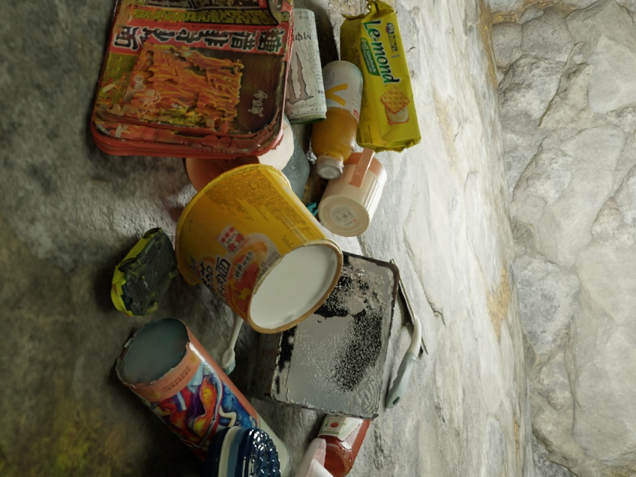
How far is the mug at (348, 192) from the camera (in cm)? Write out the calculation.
Edges: (372, 150), (333, 233)
Real span ≈ 13.3 cm
Span in pixels = sqrt((372 - 333)^2 + (233 - 150)^2) = 92 px
Focal length ≈ 690 px
Distance from the camera = focal length * real span / span in pixels = 690 * 13.3 / 92 = 99.8 cm
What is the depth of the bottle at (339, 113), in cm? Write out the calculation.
Edges: (346, 61), (326, 179)
Real span ≈ 17.6 cm
Span in pixels = sqrt((346 - 326)^2 + (179 - 61)^2) = 120 px
Distance from the camera = focal length * real span / span in pixels = 690 * 17.6 / 120 = 101.2 cm
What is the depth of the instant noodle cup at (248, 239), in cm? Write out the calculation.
Edges: (205, 185), (306, 318)
Real span ≈ 15.8 cm
Span in pixels = sqrt((306 - 205)^2 + (318 - 185)^2) = 167 px
Distance from the camera = focal length * real span / span in pixels = 690 * 15.8 / 167 = 65.3 cm
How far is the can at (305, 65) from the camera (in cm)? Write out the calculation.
Edges: (306, 8), (305, 123)
Real span ≈ 15.4 cm
Span in pixels = sqrt((306 - 305)^2 + (123 - 8)^2) = 115 px
Distance from the camera = focal length * real span / span in pixels = 690 * 15.4 / 115 = 92.4 cm
